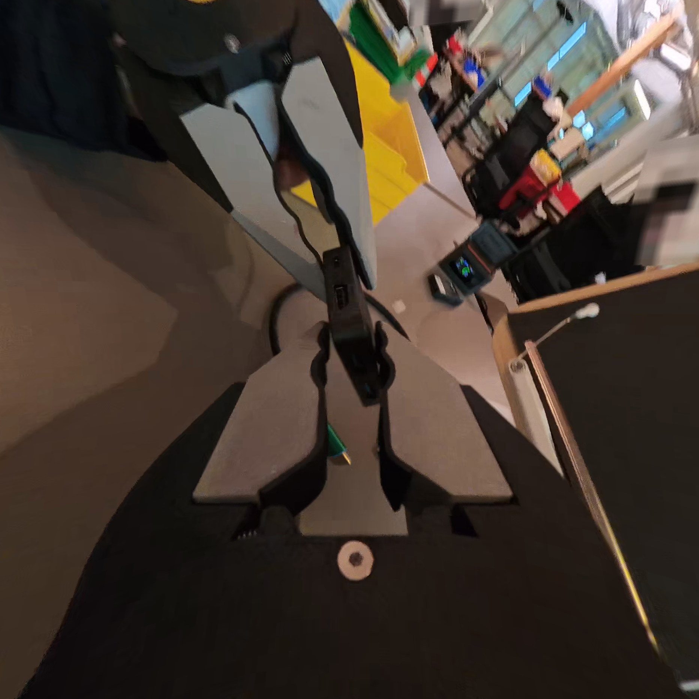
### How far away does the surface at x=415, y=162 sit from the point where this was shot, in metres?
0.355 m.

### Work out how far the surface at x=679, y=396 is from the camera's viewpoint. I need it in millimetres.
217 mm.

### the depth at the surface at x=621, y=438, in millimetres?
219 mm.

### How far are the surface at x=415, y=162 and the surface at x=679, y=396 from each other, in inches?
13.1 in.

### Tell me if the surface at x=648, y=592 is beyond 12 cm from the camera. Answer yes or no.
Yes.

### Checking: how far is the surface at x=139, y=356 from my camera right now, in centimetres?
17.9 cm.

